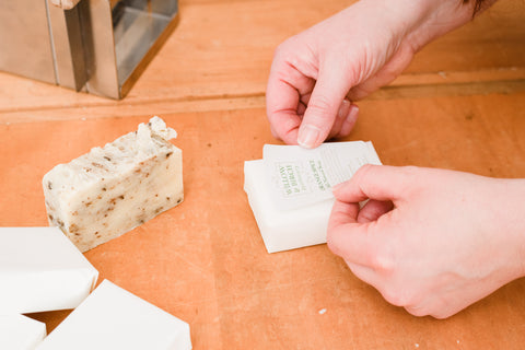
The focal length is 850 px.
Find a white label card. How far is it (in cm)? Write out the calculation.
Pixel: (312, 170)
Endpoints: (270, 182), (375, 153)
Apparent size = √((375 − 270)² + (182 − 153)²) = 109 px
Real size ≈ 6.5 cm
Distance = focal length × real size / apparent size = 850 × 6.5 / 109 = 50.7 cm
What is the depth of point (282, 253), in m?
0.501
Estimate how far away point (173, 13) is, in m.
0.642
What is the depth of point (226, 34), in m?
0.646
